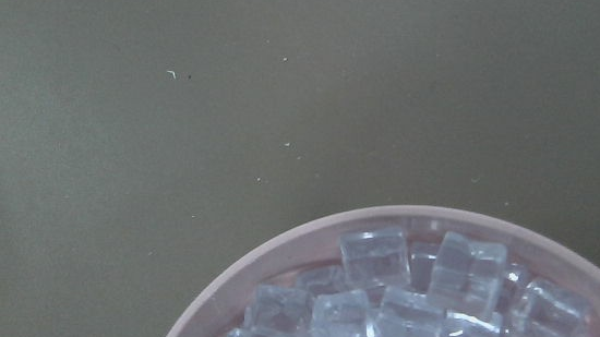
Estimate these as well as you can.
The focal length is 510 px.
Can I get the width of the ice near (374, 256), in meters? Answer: 0.024 meters.
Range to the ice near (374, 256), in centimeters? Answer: 18.8 centimeters.
